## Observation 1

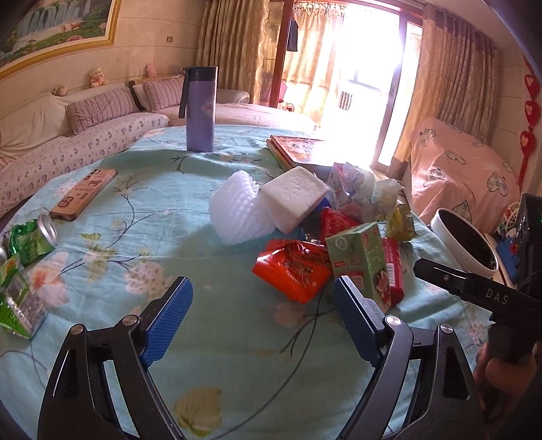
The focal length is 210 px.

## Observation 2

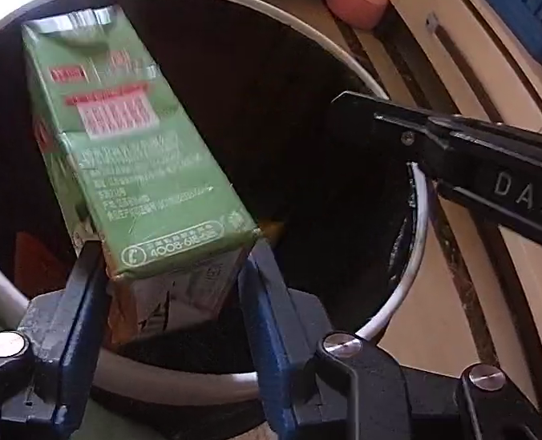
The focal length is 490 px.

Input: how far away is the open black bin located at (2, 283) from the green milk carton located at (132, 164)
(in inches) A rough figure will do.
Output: 2
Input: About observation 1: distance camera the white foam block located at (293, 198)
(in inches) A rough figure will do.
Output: 8
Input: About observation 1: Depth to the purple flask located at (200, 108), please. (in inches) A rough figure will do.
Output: 14
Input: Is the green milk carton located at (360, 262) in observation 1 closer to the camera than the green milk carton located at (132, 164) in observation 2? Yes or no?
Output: No.
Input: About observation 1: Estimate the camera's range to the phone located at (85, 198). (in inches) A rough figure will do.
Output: 10
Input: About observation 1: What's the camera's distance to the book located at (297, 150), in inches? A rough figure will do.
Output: 17
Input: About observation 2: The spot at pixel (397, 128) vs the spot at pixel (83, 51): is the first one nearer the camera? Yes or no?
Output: No.
